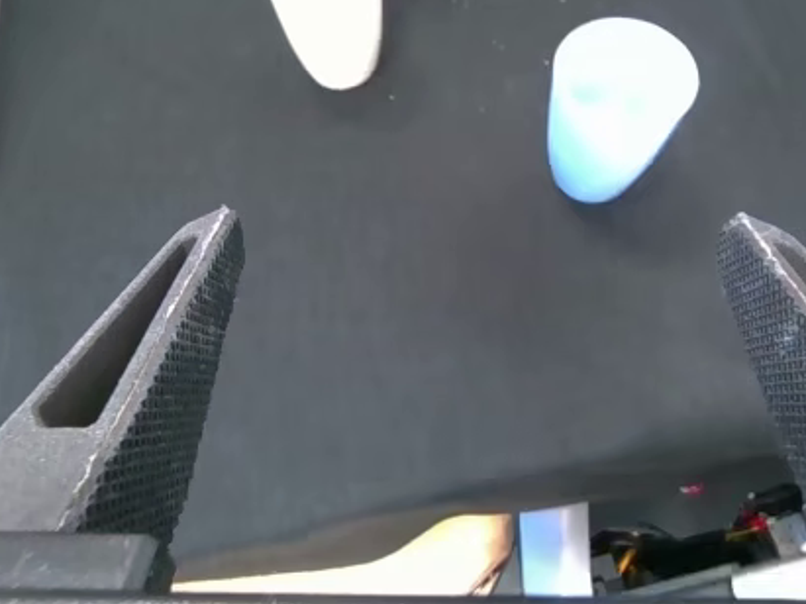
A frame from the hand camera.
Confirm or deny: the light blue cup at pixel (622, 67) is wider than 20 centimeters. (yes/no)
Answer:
no
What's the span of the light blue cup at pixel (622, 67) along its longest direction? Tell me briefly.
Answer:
About 10.7 centimeters.
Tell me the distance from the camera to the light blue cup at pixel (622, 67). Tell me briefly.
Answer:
Roughly 37.2 centimeters.
